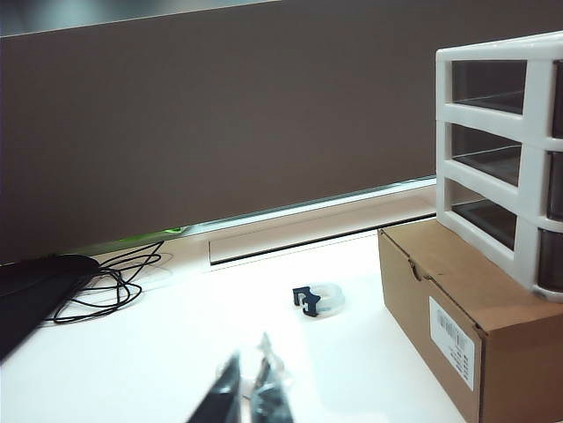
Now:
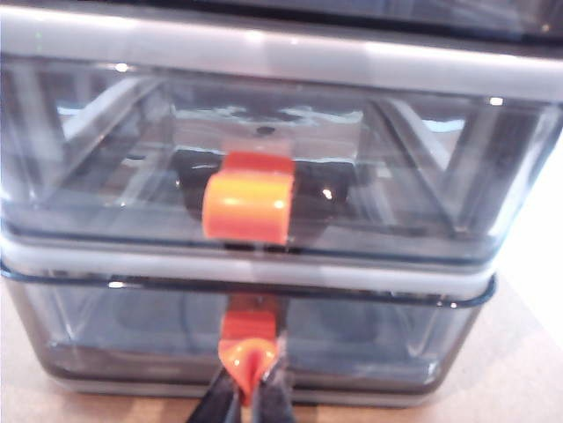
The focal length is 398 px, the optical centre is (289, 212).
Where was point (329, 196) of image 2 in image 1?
out of view
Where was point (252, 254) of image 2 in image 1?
out of view
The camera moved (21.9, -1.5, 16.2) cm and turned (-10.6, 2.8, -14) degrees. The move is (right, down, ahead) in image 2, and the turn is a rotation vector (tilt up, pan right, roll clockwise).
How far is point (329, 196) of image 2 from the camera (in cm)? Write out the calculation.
In image 1: out of view, so can't triangulate
Depth by eye ≈ 9.3 cm
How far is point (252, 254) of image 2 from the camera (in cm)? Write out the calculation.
In image 1: out of view, so can't triangulate
Depth by eye ≈ 9.7 cm
